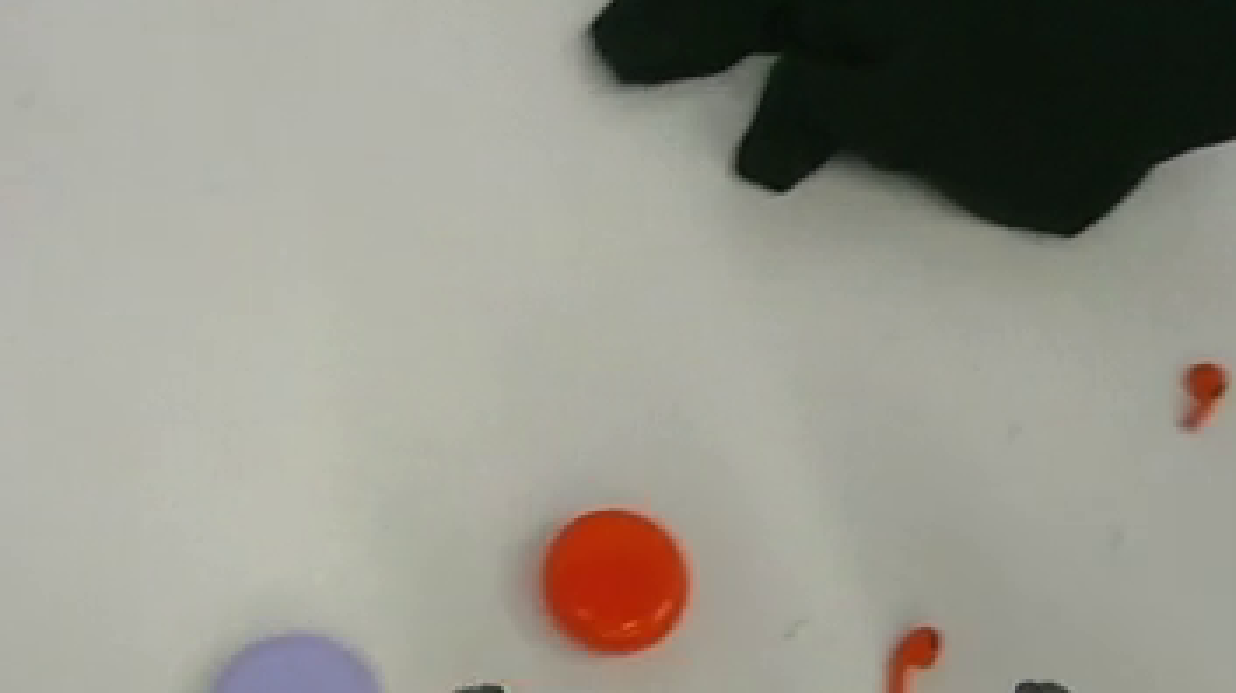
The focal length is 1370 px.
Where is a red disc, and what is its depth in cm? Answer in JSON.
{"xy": [610, 565], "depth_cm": 44.5}
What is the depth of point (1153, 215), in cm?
59.4
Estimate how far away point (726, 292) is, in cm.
51.7
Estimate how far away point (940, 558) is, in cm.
50.2
